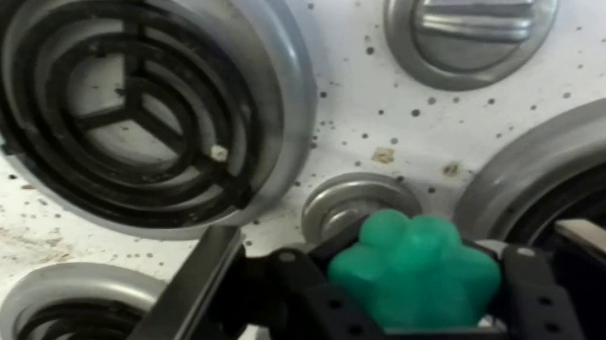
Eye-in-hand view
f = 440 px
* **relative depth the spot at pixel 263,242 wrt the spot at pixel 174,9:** 0.06 m
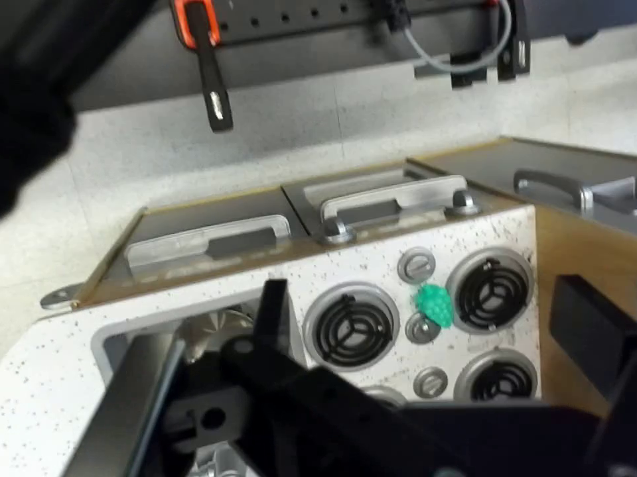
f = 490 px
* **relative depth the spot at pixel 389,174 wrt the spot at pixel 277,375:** 0.91 m
